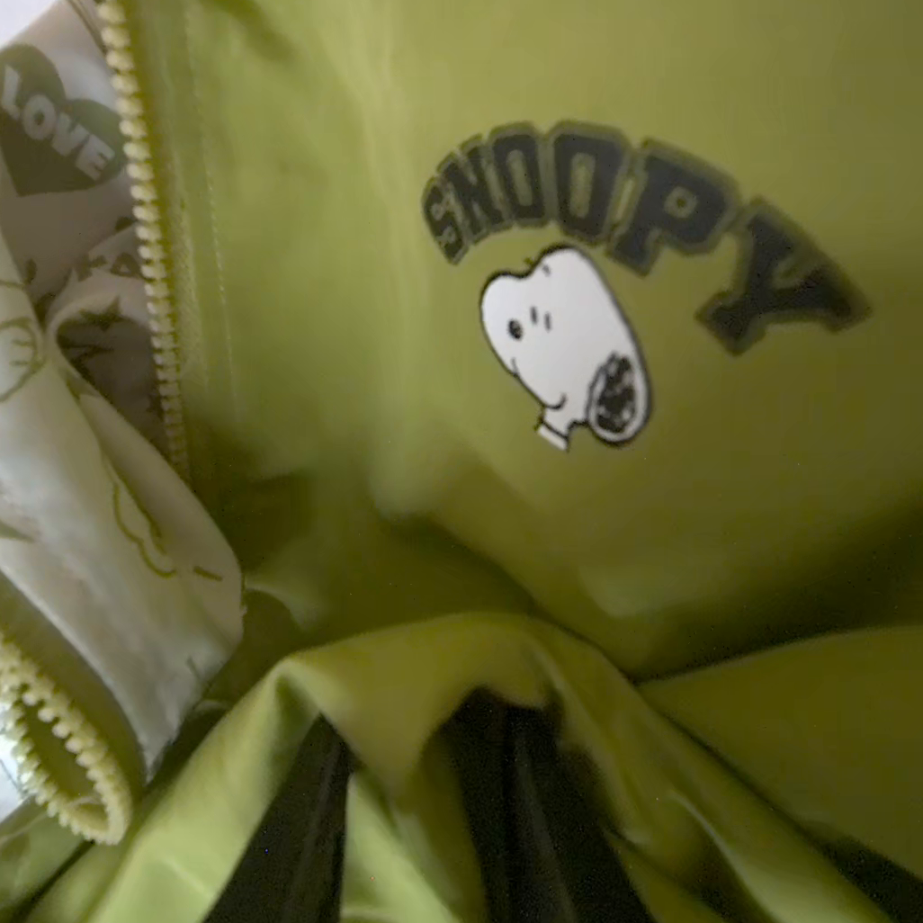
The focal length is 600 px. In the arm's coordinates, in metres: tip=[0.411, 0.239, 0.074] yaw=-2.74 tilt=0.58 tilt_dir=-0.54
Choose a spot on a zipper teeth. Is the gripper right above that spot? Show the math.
Zipper teeth: pixel (30, 690)
Spot straight below the gripper: (419, 745)
Gap right in the picture ≈ -0.070 m
Gap up in the picture ≈ 0.001 m
Picture right, in the arm's axes = (cos(yaw), sin(yaw)) = (cos(-2.74), sin(-2.74)) = (-0.920, -0.391)
Picture up, in the arm's axes = (-sin(yaw), cos(yaw)) = (0.391, -0.920)
Move = gap right · picture right + gap up · picture up = -0.070 · (-0.920, -0.391) + 0.001 · (0.391, -0.920) = (0.065, 0.026) m
New position = tip + move = (0.411, 0.239) + (0.065, 0.026) = (0.476, 0.265) m
Distance to move = √(0.065² + 0.026²) = 0.070 m
Lined up (within 0.02 m)? 0.070 ≥ 0.02, so no
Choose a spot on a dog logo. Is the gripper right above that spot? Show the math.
Dog logo: pixel (558, 330)
Spot straight below the gripper: (419, 745)
Gap right in the picture ≈ 0.018 m
Gap up in the picture ≈ 0.063 m
Picture right, in the arm's axes = (cos(yaw), sin(yaw)) = (cos(-2.74), sin(-2.74)) = (-0.920, -0.391)
Picture up, in the arm's axes = (-sin(yaw), cos(yaw)) = (0.391, -0.920)
Move = gap right · picture right + gap up · picture up = 0.018 · (-0.920, -0.391) + 0.063 · (0.391, -0.920) = (0.008, -0.065) m
New position = tip + move = (0.411, 0.239) + (0.008, -0.065) = (0.419, 0.174) m
Distance to move = √(0.008² + (-0.065)²) = 0.065 m
Lined up (within 0.02 m)? 0.065 ≥ 0.02, so no
